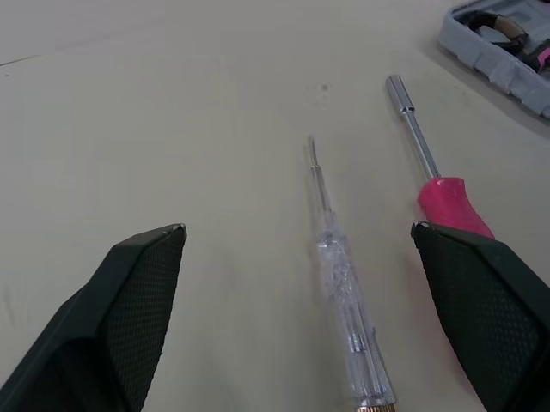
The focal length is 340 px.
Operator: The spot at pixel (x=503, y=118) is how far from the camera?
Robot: 197 mm
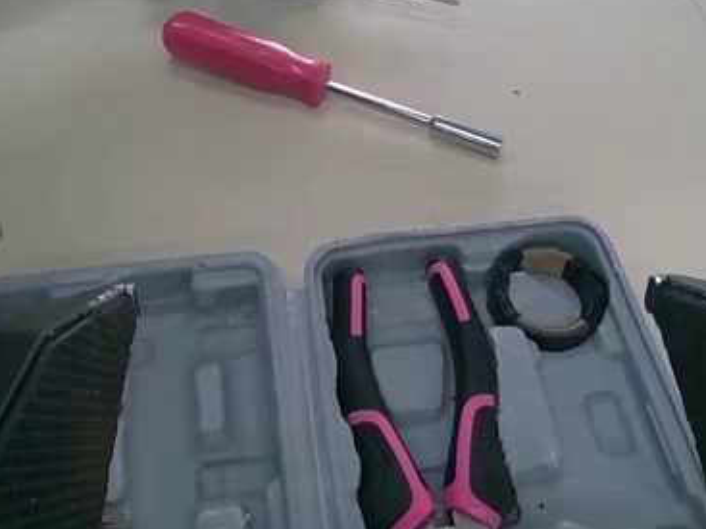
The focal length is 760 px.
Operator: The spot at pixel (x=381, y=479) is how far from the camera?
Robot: 245 mm
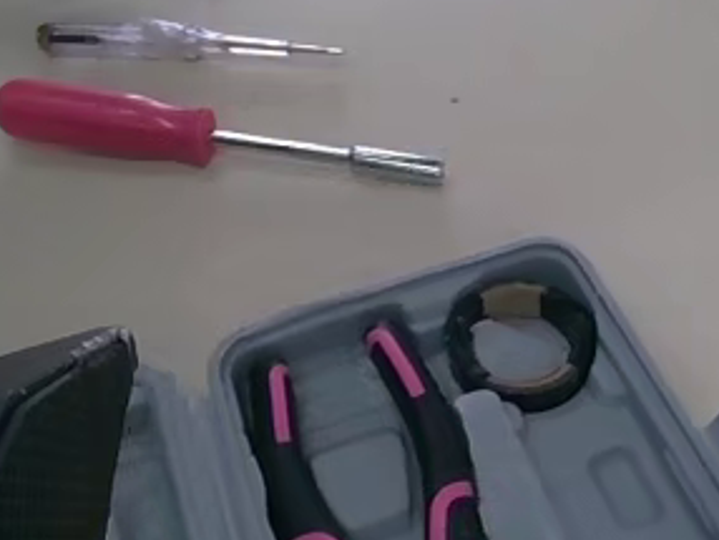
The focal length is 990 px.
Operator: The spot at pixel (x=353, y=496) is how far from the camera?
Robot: 271 mm
